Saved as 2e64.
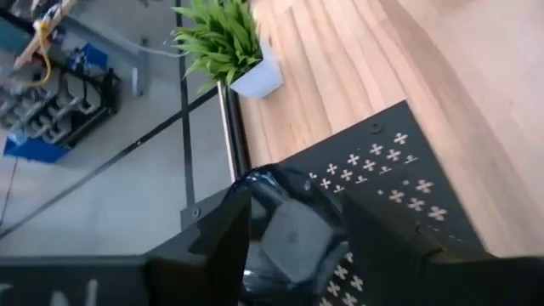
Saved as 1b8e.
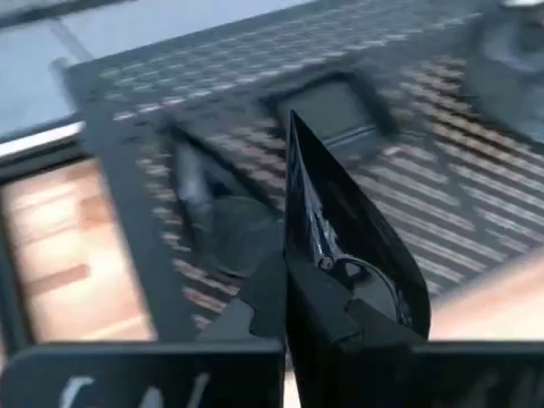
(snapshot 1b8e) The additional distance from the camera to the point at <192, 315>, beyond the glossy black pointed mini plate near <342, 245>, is 8.1 cm.
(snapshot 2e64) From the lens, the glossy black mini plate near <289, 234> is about 15.7 cm away.
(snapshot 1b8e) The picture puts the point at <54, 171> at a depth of 33.0 cm.
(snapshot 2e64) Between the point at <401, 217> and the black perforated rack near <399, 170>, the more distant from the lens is the black perforated rack near <399, 170>.
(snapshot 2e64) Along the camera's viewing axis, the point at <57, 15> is 163.8 cm out.
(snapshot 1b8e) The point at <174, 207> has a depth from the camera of 20.7 cm.
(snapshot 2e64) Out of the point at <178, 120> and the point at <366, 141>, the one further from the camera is the point at <178, 120>.
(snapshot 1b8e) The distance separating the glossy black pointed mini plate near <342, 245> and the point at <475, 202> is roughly 15.8 cm.
